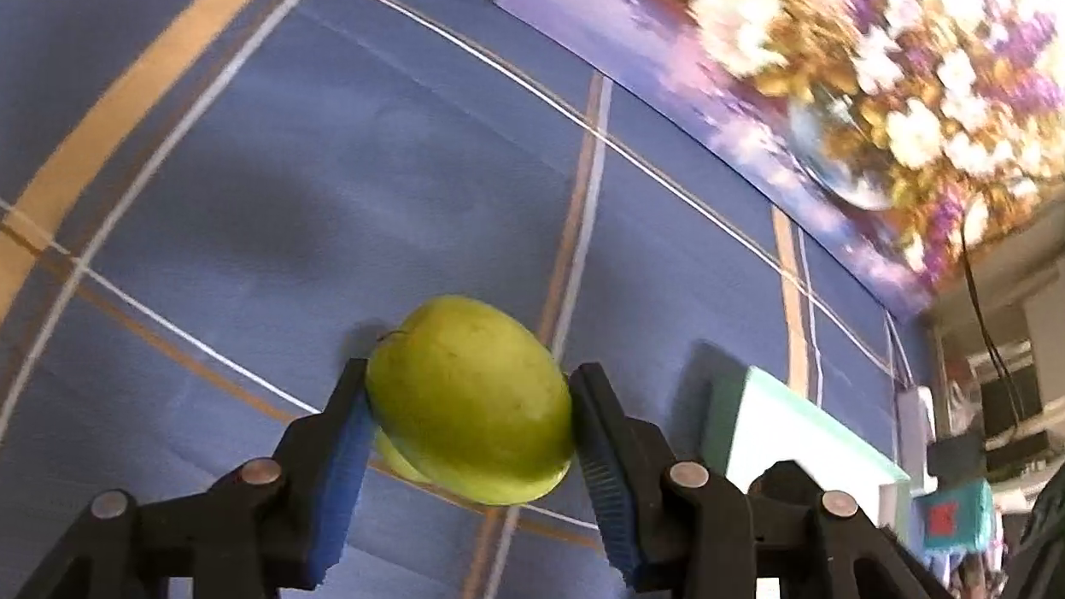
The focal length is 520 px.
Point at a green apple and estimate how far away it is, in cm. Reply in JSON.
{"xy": [470, 402], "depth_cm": 9.2}
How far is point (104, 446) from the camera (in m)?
0.142
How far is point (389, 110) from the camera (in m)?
0.260
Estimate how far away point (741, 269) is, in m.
0.337
